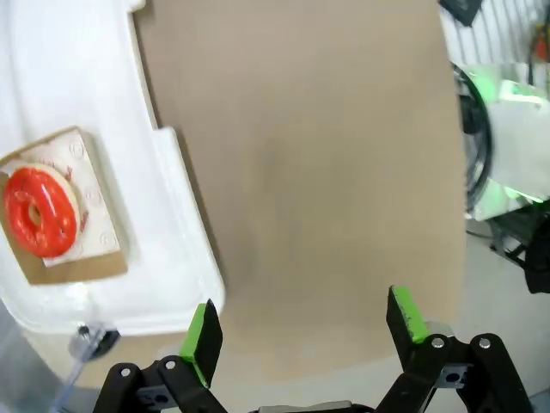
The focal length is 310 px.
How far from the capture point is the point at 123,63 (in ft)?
0.65

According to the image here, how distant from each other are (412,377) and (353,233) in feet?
0.71

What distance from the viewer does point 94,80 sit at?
0.20 m

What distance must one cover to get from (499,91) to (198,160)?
47.7 cm

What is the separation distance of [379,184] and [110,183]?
230 mm

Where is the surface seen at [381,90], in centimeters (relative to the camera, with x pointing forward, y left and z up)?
(24.4, -9.8, 10.6)

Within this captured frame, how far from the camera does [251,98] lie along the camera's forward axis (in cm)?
23.4

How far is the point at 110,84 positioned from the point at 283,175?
0.16 metres

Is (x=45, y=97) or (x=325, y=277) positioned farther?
(x=325, y=277)

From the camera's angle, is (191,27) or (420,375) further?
(191,27)

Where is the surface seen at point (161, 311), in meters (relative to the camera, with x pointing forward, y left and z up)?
(0.265, 0.099, -0.090)

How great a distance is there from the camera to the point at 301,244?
11.18 inches

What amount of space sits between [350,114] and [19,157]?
286 millimetres

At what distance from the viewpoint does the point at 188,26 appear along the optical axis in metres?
0.21

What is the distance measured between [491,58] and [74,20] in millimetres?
555

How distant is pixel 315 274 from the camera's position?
297 millimetres

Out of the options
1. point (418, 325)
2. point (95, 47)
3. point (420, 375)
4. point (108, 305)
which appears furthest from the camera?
point (108, 305)

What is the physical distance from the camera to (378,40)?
0.750ft

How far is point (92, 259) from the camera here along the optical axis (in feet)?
0.79

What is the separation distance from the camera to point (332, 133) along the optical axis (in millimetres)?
253

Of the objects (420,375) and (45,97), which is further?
(45,97)

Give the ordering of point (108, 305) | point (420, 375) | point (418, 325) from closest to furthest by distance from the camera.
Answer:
point (420, 375) → point (418, 325) → point (108, 305)

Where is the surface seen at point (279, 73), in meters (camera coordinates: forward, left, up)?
(0.230, -0.008, 0.110)
